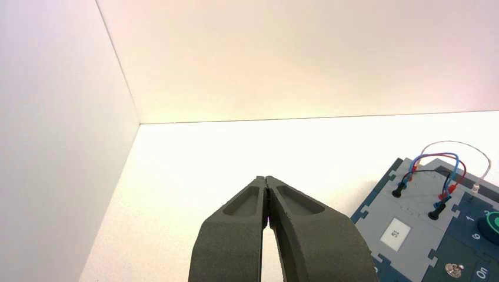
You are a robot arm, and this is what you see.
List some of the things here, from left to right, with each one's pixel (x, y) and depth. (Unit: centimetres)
- gray electronic task board: [405, 244], 35.7 cm
- green round knob: [488, 226], 35.4 cm

